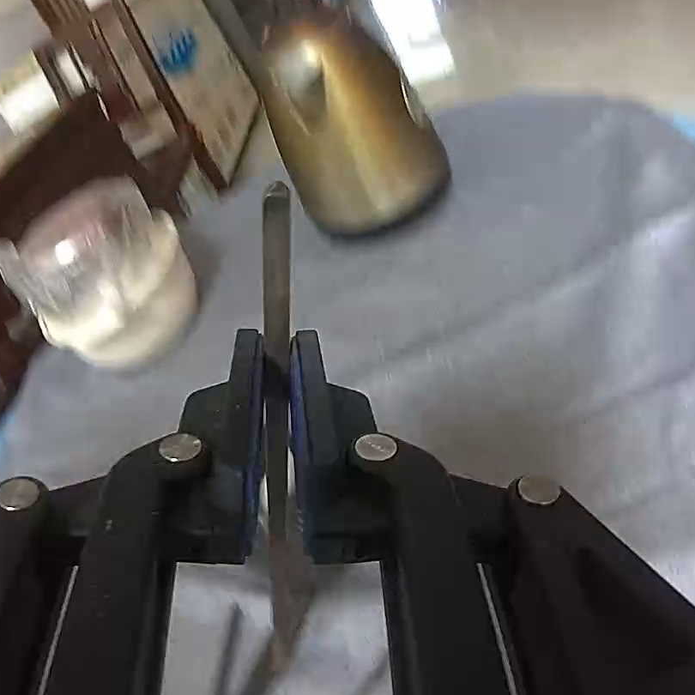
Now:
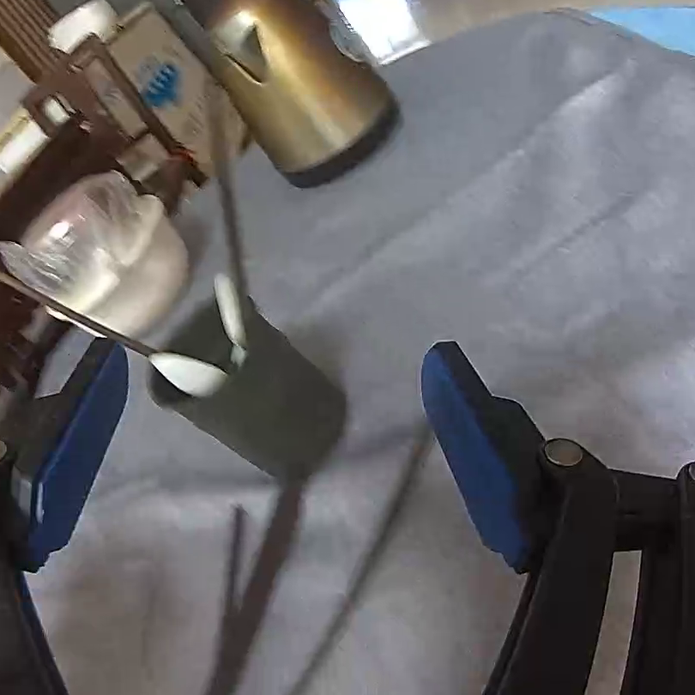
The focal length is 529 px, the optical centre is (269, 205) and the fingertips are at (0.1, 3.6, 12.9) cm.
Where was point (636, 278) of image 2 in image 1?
[675, 462]
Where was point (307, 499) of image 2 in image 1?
[309, 617]
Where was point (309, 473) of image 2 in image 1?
[315, 591]
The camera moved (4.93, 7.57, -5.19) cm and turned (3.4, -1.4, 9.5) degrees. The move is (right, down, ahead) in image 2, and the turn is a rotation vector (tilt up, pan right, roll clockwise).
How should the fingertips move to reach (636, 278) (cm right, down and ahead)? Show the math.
Same point in image 1: (675, 462)
Lens distortion: too large to triangulate
Depth ≈ 24.3 cm
Right of the camera ≈ 20.6 cm
Down from the camera ≈ 4.1 cm
From the fingertips = (right, down, depth) - fingertips = (20.6, 4.1, 24.3) - (0.1, 3.6, 12.9) = (20.5, 0.5, 11.4) cm
Between the fingers? no
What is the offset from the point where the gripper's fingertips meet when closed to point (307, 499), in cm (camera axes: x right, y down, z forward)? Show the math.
Same point in image 1: (309, 617)
Lens distortion: too large to triangulate
Depth ≈ 28.0 cm
Right of the camera ≈ 2.2 cm
Down from the camera ≈ 17.6 cm
From the fingertips = (right, down, depth) - fingertips = (2.2, 17.6, 28.0) - (0.1, 3.6, 12.9) = (2.1, 14.0, 15.1) cm
Between the fingers? no
